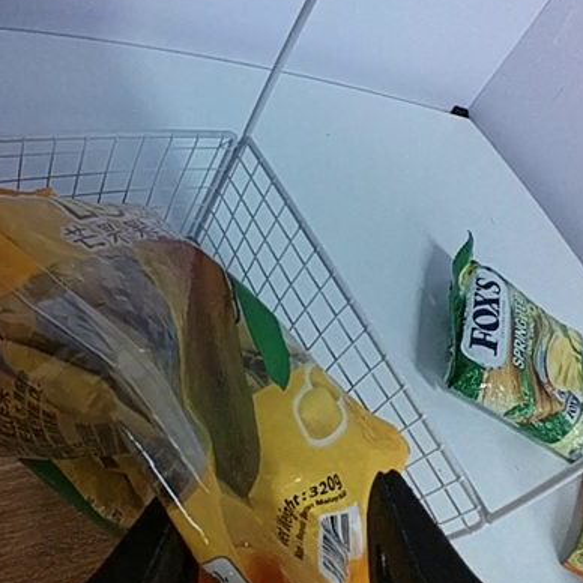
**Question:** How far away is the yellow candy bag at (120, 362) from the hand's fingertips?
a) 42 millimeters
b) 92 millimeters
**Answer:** a) 42 millimeters

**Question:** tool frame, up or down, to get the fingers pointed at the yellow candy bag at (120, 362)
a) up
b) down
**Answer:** a) up

